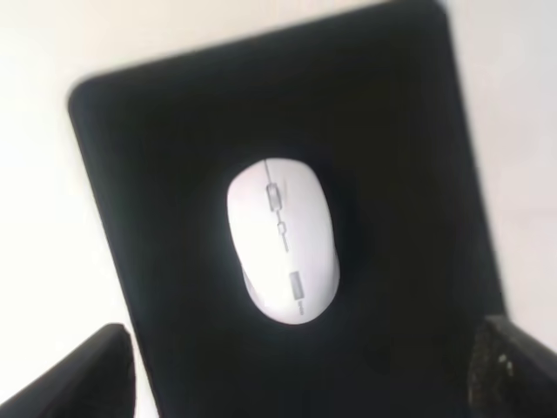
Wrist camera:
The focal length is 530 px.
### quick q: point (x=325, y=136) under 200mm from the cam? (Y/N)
N.

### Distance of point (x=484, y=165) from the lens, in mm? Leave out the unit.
333

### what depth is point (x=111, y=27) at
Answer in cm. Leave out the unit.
31.5

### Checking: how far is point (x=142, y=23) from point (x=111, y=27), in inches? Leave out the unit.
0.7

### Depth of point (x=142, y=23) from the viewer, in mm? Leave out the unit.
314

